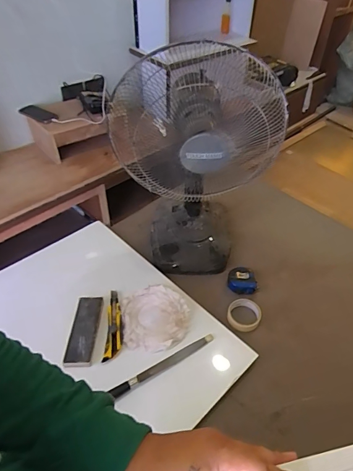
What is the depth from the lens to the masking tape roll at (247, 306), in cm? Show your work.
Edges: (226, 315), (261, 315)
True size across the line of sight ~ 9.6 cm
Size in the image = 261 - 226 = 35 px
Focal length ~ 360 px
Depth = focal length * true size / size in the image = 360 * 9.6 / 35 = 98.7 cm
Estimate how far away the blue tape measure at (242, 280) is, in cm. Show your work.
Edges: (226, 282), (257, 282)
True size across the line of sight ~ 9.0 cm
Size in the image = 257 - 226 = 31 px
Depth = focal length * true size / size in the image = 360 * 9.0 / 31 = 104.5 cm
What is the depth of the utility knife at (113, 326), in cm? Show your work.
Edges: (113, 290), (105, 362)
True size across the line of sight ~ 17.8 cm
Size in the image = sqrt((113 - 105)**2 + (362 - 290)**2) = 72 px
Depth = focal length * true size / size in the image = 360 * 17.8 / 72 = 89.0 cm
